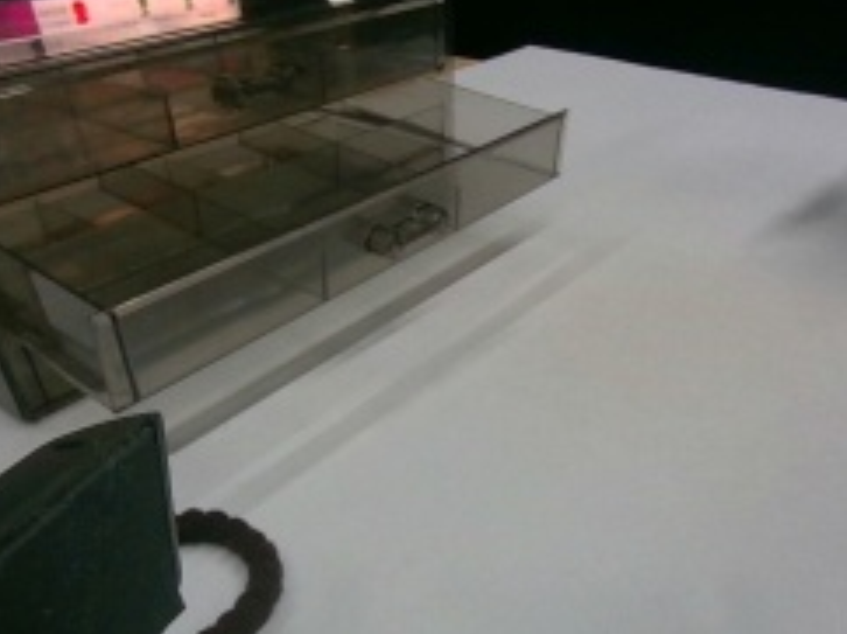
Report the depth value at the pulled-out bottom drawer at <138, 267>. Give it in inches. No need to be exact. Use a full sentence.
The distance from the camera to the pulled-out bottom drawer at <138, 267> is 10 in.
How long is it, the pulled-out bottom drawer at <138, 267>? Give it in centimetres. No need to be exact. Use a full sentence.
At full length, the pulled-out bottom drawer at <138, 267> measures close to 23 cm.
